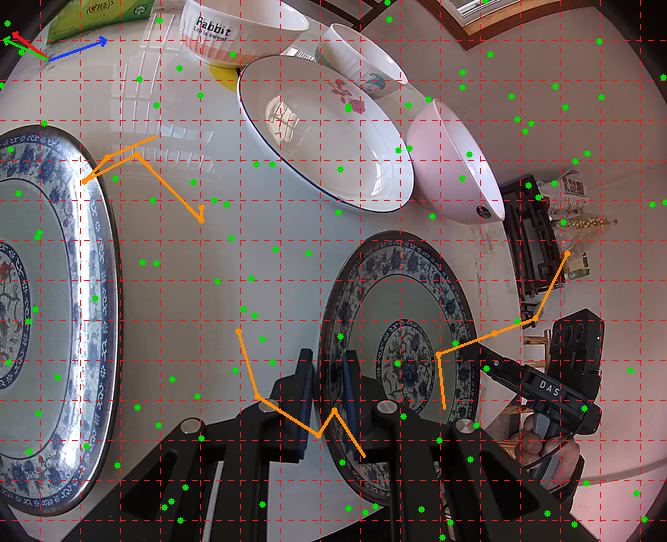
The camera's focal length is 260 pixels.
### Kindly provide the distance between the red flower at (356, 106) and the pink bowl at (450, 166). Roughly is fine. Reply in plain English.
About 0.12 metres, straight-line.

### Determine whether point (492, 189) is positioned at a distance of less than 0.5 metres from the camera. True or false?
true

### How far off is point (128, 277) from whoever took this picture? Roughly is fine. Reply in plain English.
0.09 metres.

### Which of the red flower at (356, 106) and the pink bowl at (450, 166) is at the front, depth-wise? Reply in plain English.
The pink bowl, I think.

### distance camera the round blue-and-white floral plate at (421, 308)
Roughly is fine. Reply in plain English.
The round blue-and-white floral plate at (421, 308) sits about 0.20 metres away.

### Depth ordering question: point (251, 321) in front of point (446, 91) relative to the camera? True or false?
true

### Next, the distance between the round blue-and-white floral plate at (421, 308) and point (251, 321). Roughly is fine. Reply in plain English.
approx 0.14 metres

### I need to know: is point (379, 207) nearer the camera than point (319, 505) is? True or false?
false

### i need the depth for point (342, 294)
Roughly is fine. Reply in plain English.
It's about 0.14 metres away.

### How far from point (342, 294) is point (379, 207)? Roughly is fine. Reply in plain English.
approx 0.08 metres

